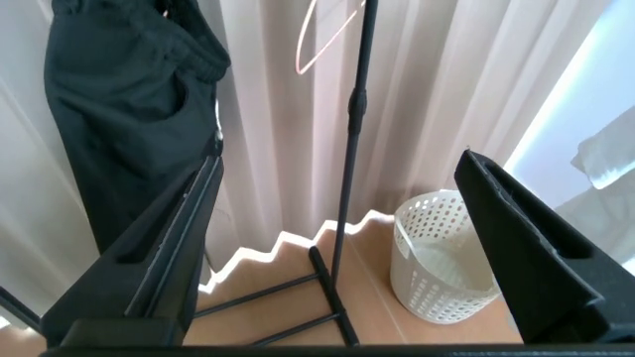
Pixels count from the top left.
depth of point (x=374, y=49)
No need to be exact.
86 centimeters
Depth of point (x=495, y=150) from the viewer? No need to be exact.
142 centimeters
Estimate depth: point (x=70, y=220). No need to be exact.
87 centimeters
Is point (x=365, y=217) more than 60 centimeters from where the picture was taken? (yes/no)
Yes
